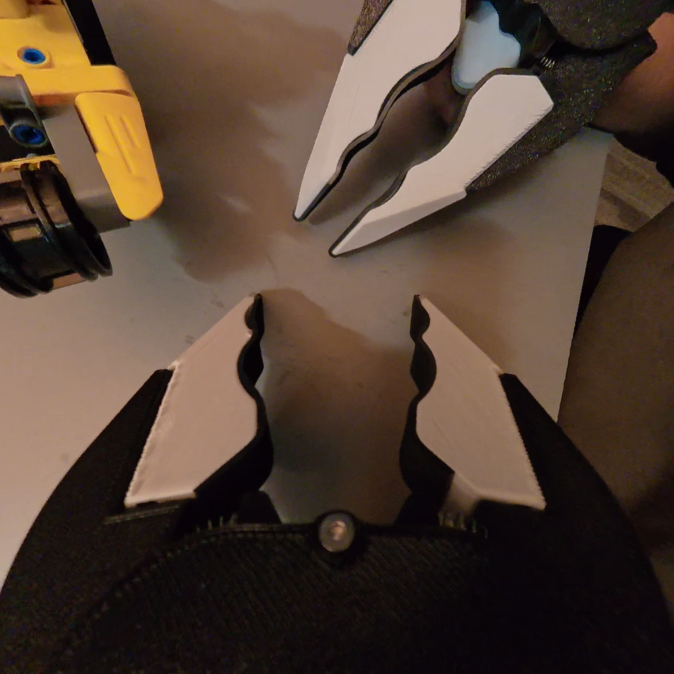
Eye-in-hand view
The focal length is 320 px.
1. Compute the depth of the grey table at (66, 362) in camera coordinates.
130 millimetres
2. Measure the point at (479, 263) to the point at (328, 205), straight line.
96 millimetres
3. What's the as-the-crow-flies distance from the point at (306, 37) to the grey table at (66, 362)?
234 millimetres
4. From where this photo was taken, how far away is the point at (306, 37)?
203 millimetres
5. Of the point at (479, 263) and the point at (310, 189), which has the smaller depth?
The point at (310, 189)
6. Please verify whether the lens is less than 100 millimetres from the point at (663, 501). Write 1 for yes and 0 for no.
0
